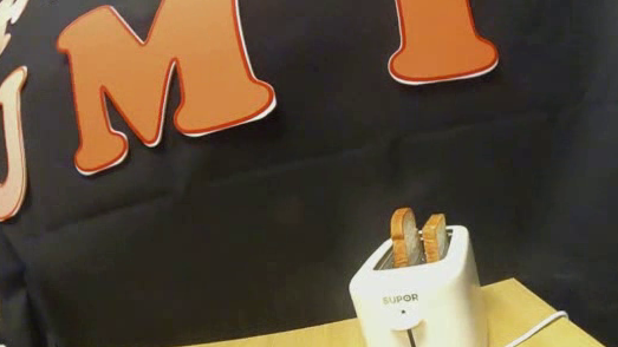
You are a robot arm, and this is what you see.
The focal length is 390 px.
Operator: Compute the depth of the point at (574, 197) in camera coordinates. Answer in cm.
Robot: 45.1 cm
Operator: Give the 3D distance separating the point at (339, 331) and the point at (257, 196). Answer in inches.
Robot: 10.5 in
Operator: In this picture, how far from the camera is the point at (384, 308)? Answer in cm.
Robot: 32.2 cm
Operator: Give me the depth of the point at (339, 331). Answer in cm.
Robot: 54.2 cm
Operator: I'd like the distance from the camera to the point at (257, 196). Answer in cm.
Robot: 53.0 cm
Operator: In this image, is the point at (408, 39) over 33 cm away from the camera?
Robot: Yes
